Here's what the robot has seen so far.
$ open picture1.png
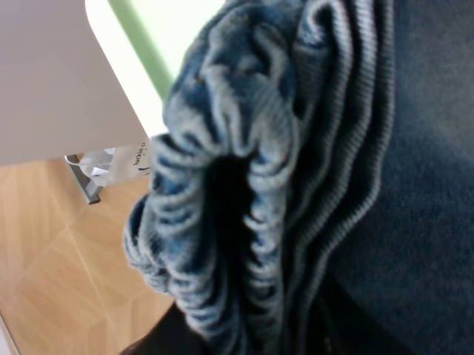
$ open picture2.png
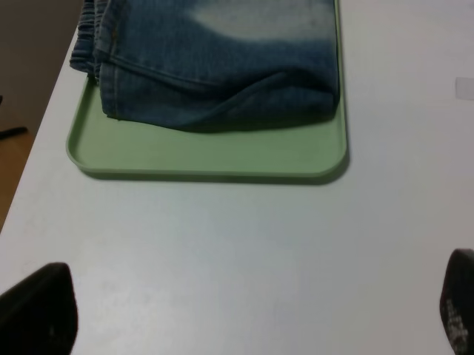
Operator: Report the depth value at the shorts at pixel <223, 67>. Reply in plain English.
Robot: It's 0.40m away.
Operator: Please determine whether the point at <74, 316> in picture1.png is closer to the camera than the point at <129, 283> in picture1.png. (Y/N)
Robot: N.
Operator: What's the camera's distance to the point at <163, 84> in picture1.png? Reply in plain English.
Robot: Close to 0.25m.
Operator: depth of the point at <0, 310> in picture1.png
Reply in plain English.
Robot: 2.22m, roughly.
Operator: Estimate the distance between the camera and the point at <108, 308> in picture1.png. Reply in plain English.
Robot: That's 1.59m.
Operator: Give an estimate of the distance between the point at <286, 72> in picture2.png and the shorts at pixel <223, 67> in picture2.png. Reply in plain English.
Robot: About 0.06m apart.
